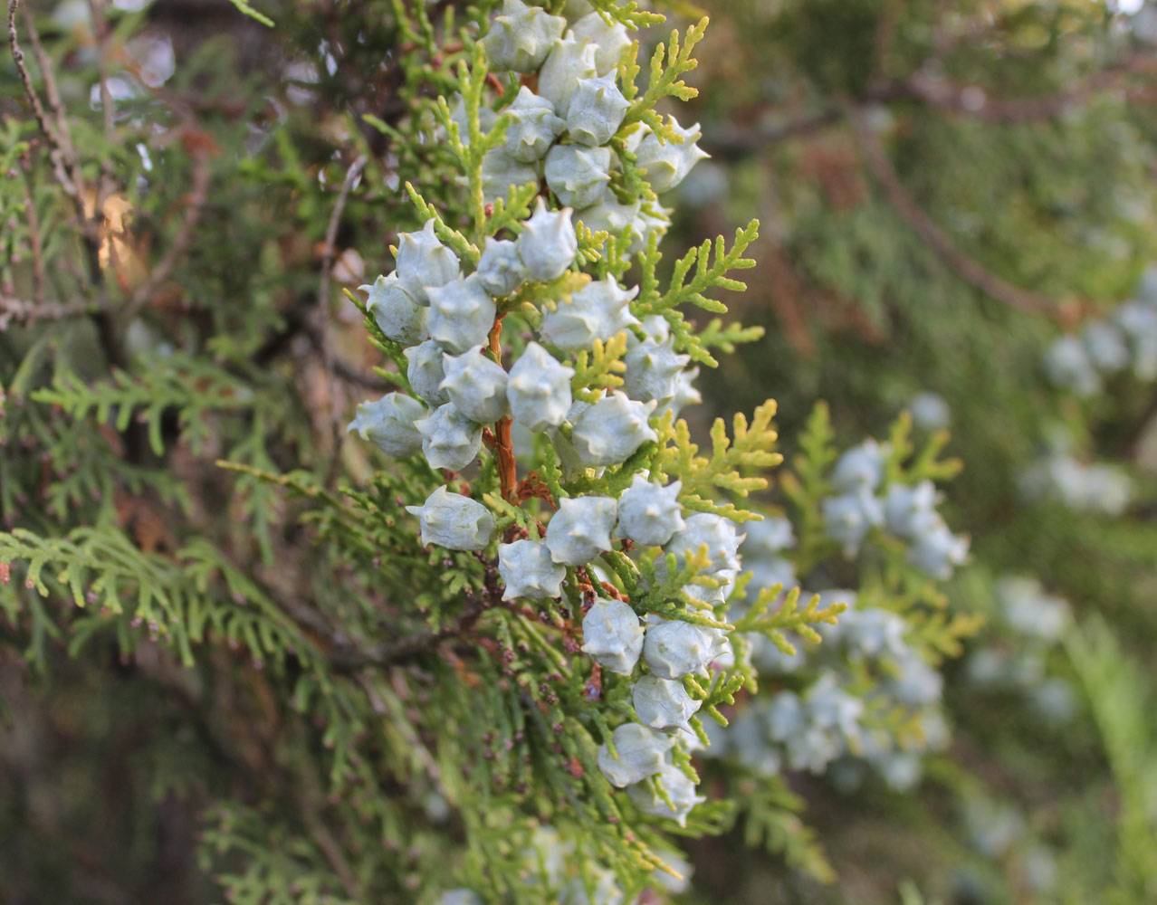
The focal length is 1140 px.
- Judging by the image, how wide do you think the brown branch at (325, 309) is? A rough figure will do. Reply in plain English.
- Approximately 2 millimeters.
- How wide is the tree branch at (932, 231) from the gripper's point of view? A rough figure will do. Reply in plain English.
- That'd be about 7 millimeters.
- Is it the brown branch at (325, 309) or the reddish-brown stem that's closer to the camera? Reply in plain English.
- The nearer one is the reddish-brown stem.
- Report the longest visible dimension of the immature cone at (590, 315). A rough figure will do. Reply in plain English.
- Estimated 16 millimeters.
